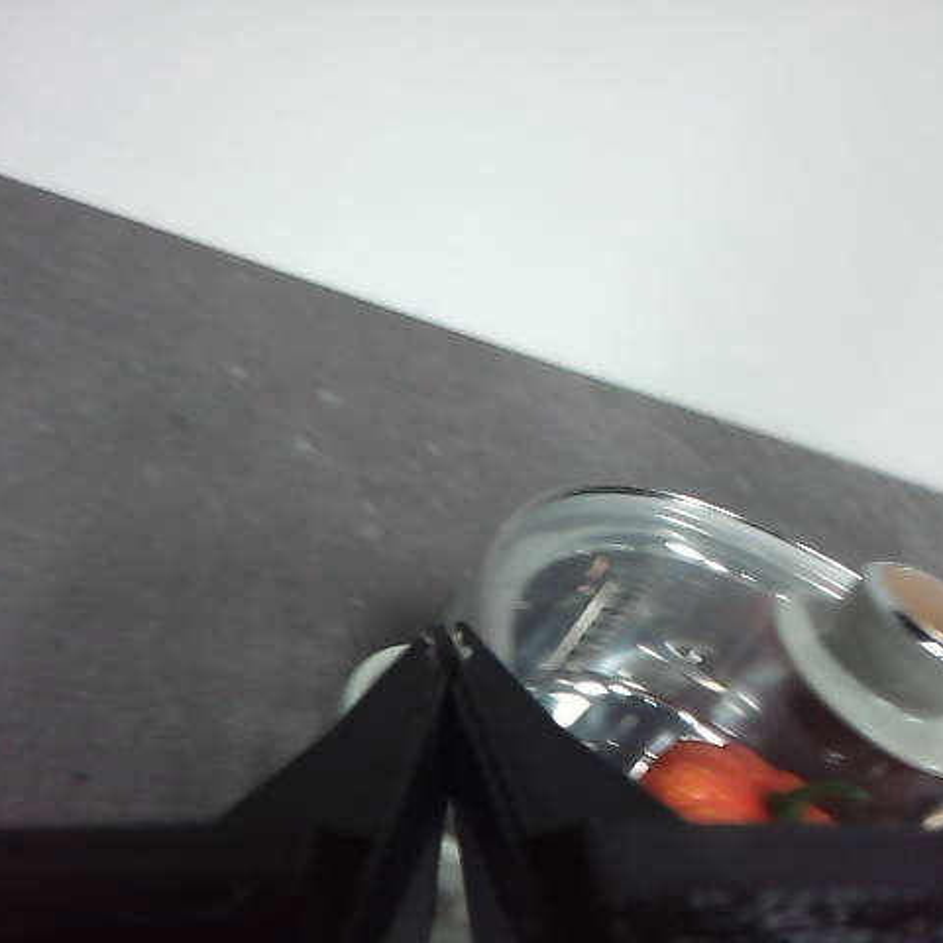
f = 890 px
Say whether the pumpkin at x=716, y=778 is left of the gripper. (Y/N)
N

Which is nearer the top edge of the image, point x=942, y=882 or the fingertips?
the fingertips

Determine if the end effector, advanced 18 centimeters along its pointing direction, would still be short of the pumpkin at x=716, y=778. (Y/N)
N

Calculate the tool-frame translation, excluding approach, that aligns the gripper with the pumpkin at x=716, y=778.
right: 9.1 centimeters, down: 13.1 centimeters

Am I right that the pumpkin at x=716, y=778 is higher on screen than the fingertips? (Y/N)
N

